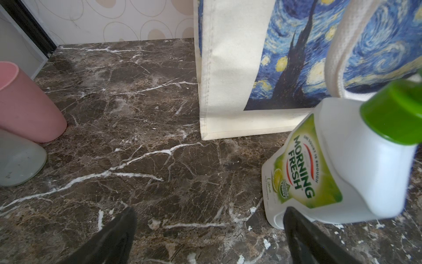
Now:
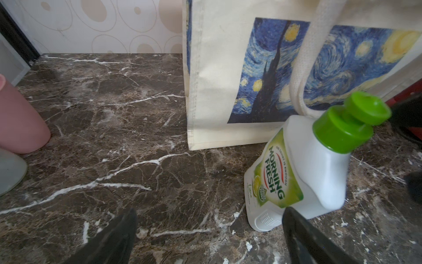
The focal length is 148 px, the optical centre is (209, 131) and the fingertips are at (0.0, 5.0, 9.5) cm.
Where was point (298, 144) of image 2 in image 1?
[337, 133]
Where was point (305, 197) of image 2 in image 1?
[345, 199]
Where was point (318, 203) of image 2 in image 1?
[364, 208]
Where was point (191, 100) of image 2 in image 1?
[204, 84]
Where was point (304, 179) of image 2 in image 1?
[344, 176]
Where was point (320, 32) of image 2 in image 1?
out of view
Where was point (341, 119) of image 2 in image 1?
[410, 97]
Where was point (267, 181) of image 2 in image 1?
[291, 175]
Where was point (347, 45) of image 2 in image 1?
[405, 6]
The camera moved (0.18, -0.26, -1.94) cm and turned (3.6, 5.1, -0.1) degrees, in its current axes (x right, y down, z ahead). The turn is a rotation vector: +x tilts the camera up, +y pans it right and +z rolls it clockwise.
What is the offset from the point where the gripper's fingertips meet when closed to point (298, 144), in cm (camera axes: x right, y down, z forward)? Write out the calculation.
In image 1: (337, 133)
Lens distortion: small
Without the rotation = (337, 133) rotated by (-3.6, -5.1, 0.1) degrees = (316, 142)
Parallax in x = 316 - 298 = 18 px
Pixels from centre = 316 - 209 = 107 px
Depth = (focal length · move right - pixels from centre · move ahead) / parallax = (148 · 0.18 - 107 · (-1.94)) / 18 = (26.64 - (-207.58)) / 18 = 234.22 / 18 = 13.0 cm
Right of the camera = (x - centre x) · depth / focal length = (298 - 209) · 13.0 / 148 = 7.8 cm
Down from the camera = (y - centre y) · depth / focal length = (144 - 131) · 13.0 / 148 = 1.1 cm
Offset = (right, down, depth) - fingertips = (7.8, 1.1, 13.0) - (0.0, 5.0, 9.5) = (7.8, -3.9, 3.5) cm
Between the fingers? no
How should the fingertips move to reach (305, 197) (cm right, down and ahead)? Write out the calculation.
In image 1: (345, 199)
Lens distortion: small
Without the rotation = (345, 199) rotated by (-3.6, -5.1, 0.1) degrees = (326, 205)
Parallax in x = 326 - 305 = 21 px
Pixels from centre = 326 - 209 = 117 px
Depth = (focal length · move right - pixels from centre · move ahead) / parallax = (148 · 0.18 - 117 · (-1.94)) / 21 = (26.64 - (-226.98)) / 21 = 253.62 / 21 = 12.1 cm
Right of the camera ≈ 7.9 cm
Down from the camera ≈ 5.1 cm
Offset = (right, down, depth) - fingertips = (7.9, 5.1, 12.1) - (0.0, 5.0, 9.5) = (7.9, 0.1, 2.6) cm
Between the fingers? no
